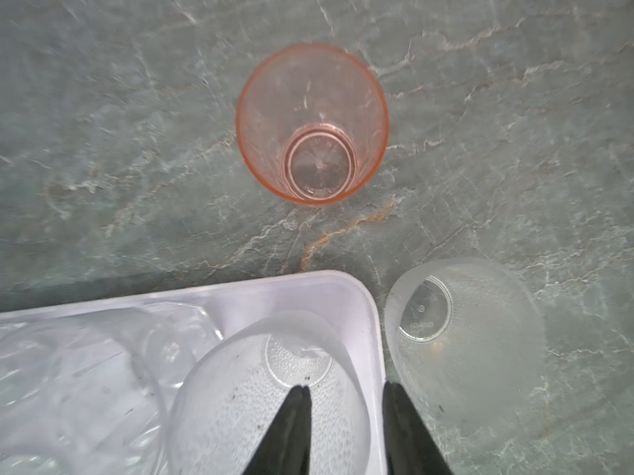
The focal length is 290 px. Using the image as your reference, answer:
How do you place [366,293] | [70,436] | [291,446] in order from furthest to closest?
[70,436], [366,293], [291,446]

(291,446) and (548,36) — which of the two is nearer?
(291,446)

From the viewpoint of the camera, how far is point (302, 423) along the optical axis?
3.25 inches

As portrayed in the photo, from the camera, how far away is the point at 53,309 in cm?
22.0

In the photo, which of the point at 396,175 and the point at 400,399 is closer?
the point at 400,399

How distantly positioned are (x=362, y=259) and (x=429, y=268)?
0.050 m

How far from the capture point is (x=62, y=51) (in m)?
0.234

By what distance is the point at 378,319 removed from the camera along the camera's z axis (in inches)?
7.80

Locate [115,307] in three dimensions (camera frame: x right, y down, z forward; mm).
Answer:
(-139, 46, 221)

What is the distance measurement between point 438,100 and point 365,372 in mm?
198

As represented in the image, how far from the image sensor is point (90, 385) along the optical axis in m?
0.221

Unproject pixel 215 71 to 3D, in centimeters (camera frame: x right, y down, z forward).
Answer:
(-7.5, -11.7, 22.7)

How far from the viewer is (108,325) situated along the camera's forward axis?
0.723ft

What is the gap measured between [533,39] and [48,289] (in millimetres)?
402

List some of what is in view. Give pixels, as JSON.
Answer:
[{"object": "frosted glass", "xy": [226, 415]}, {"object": "pink glass", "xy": [312, 123]}]

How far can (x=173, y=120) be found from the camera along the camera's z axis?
0.227m

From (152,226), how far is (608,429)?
364 millimetres

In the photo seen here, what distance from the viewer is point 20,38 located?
23.6 centimetres
